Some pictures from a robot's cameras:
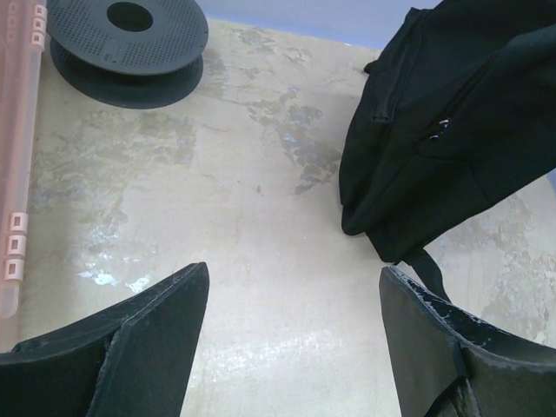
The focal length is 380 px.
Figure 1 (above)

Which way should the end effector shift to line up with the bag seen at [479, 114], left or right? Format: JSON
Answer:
{"answer": "right"}
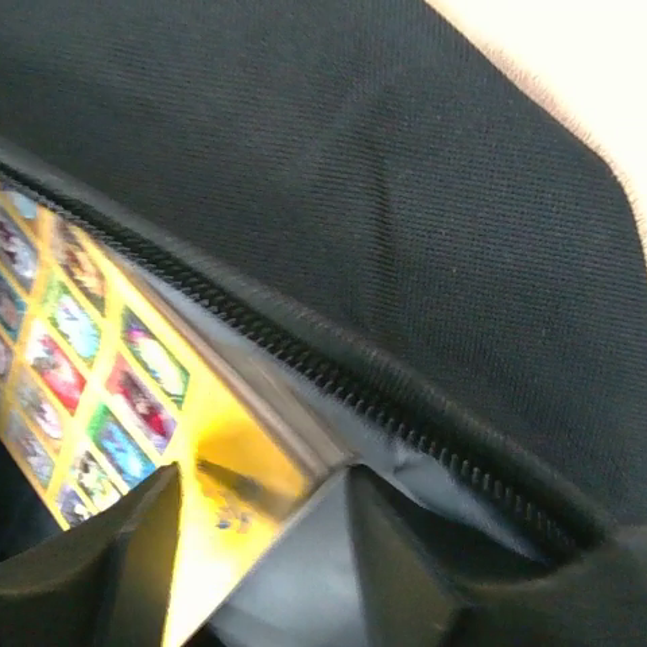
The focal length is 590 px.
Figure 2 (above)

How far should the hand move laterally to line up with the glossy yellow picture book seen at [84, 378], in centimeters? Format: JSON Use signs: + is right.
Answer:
{"right_cm": -5.1}
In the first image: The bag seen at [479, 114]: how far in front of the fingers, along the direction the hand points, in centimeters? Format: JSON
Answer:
{"answer_cm": 20.0}
